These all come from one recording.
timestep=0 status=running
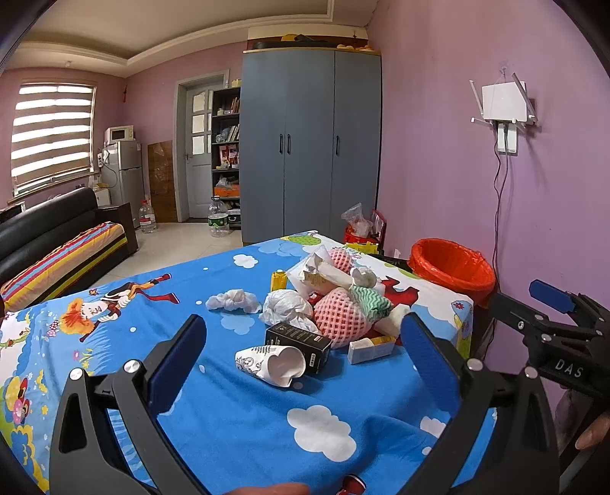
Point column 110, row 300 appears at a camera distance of 39 cm.
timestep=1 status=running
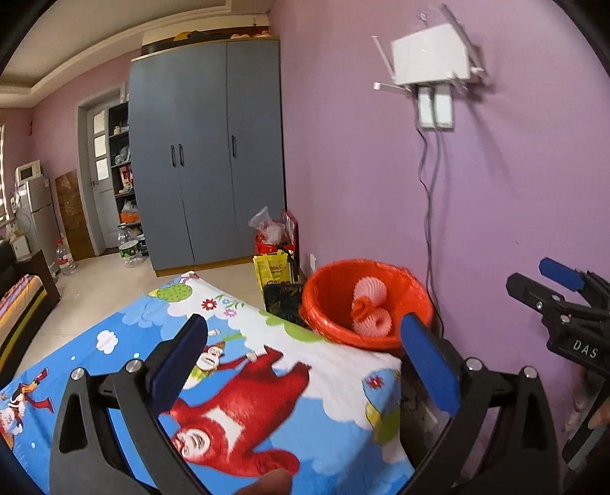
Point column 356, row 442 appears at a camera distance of 21 cm.
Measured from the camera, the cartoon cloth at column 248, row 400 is 28 cm away.
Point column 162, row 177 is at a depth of 148 cm.
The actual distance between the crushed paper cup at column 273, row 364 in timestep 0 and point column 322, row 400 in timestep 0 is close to 8 cm.
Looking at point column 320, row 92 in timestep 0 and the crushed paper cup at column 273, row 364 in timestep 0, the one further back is point column 320, row 92 in timestep 0.
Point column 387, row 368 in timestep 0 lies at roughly 29 cm from the camera.
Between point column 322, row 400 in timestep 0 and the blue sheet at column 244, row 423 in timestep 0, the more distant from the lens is point column 322, row 400 in timestep 0.
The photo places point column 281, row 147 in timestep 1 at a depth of 168 cm.
